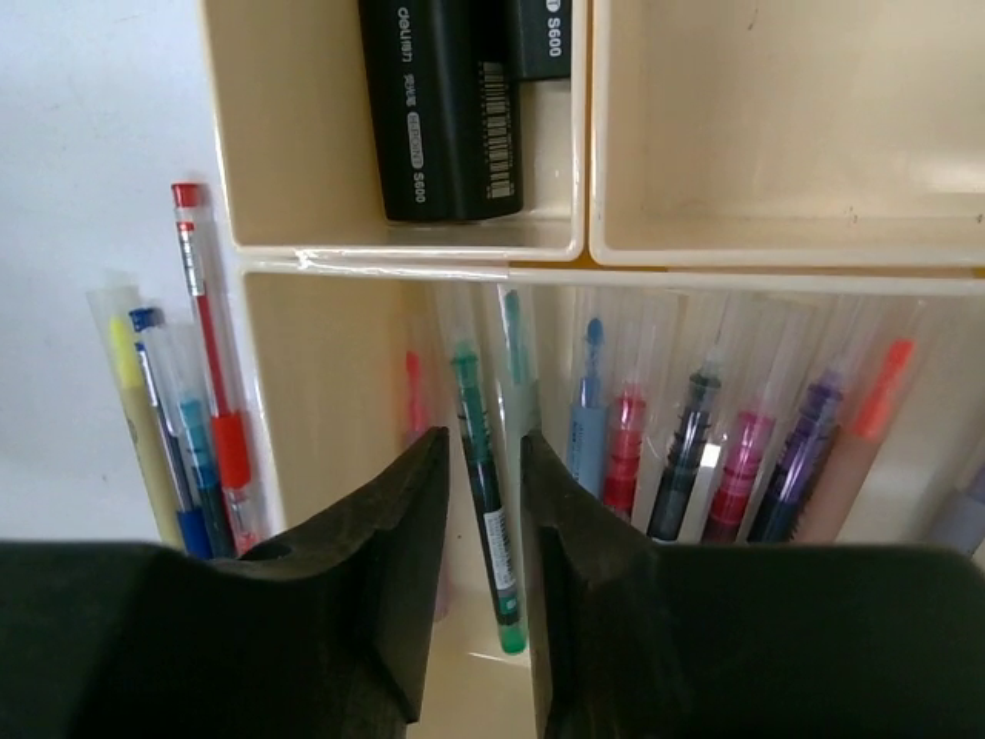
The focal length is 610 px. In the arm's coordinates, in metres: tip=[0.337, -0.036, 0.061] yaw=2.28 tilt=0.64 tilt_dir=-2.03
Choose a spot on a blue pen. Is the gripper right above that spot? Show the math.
Blue pen: pixel (145, 316)
Spot straight below the gripper: (523, 393)
Gap right in the picture ≈ -0.147 m
Gap up in the picture ≈ 0.014 m
Picture right, in the arm's axes = (cos(yaw), sin(yaw)) = (cos(2.28), sin(2.28)) = (-0.651, 0.759)
Picture up, in the arm's axes = (-sin(yaw), cos(yaw)) = (-0.759, -0.651)
Move = gap right · picture right + gap up · picture up = -0.147 · (-0.651, 0.759) + 0.014 · (-0.759, -0.651) = (0.085, -0.121) m
Goal = tip + move = (0.337, -0.036) + (0.085, -0.121) = (0.422, -0.157) m
Distance to move = √(0.085² + (-0.121)²) = 0.148 m
Lined up (within 0.02 m)? 0.148 ≥ 0.02, so no
